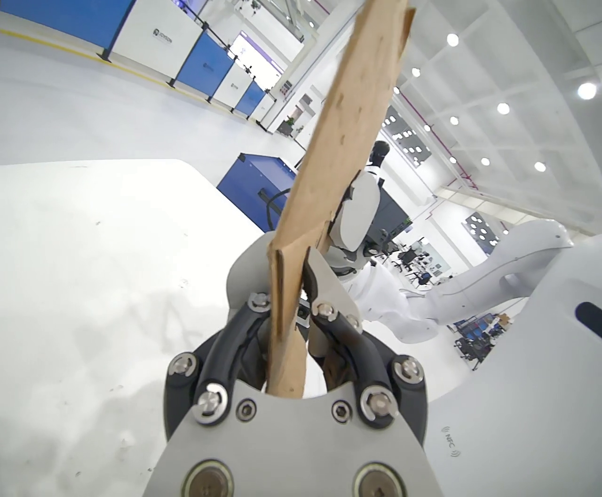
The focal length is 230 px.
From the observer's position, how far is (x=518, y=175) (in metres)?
4.399

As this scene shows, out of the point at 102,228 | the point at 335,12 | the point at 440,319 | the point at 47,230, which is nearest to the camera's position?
the point at 47,230

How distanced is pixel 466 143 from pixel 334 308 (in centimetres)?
697.3

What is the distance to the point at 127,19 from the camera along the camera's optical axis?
7.615ft

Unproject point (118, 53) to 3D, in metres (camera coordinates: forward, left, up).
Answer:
(2.568, 2.191, 2.523)

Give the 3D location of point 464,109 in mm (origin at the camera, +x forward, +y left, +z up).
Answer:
(4370, -3526, 2985)

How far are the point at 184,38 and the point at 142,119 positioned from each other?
204.5cm

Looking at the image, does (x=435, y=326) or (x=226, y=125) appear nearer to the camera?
(x=435, y=326)

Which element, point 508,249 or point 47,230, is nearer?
point 47,230

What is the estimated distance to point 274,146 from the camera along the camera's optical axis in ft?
17.934

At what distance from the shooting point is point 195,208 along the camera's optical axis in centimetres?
58.6

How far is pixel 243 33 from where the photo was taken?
4.743 meters

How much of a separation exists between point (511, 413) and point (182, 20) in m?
4.685

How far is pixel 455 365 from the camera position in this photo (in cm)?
434.4

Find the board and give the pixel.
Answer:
(338,141)

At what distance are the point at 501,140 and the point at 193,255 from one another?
609.2 centimetres

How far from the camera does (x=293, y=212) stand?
81mm

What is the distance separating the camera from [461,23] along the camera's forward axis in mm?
2982
